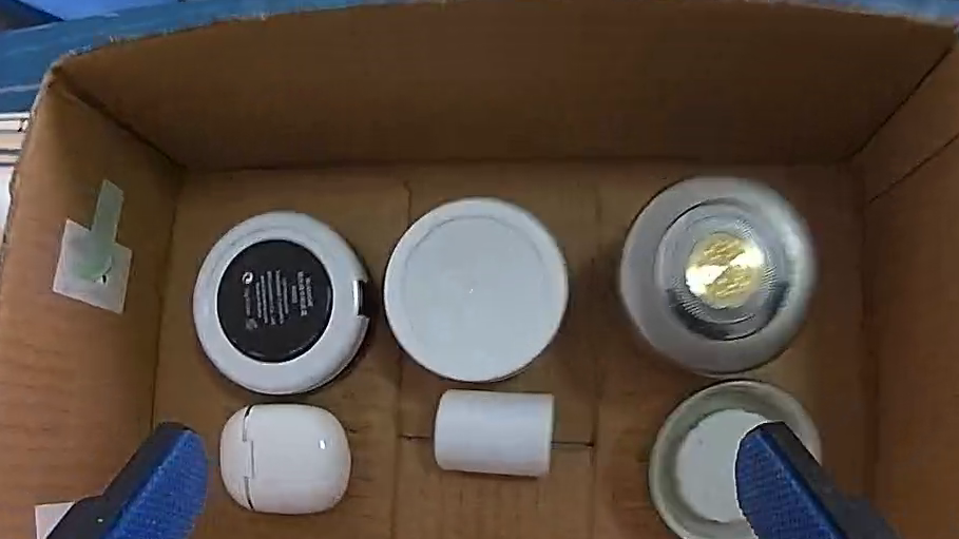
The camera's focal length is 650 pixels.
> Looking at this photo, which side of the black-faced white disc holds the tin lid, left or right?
Right
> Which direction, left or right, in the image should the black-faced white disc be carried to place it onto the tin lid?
Right
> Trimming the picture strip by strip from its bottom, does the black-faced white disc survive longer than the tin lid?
Yes
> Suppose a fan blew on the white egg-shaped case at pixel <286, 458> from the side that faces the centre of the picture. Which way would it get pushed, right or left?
Left
